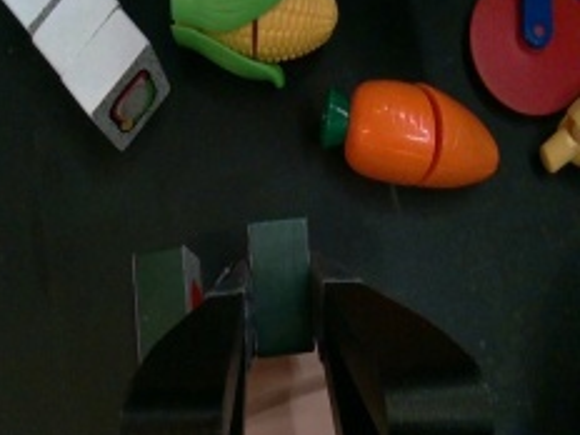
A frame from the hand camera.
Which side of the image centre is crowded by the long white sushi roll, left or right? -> Left.
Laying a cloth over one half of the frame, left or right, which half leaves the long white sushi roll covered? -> Left.
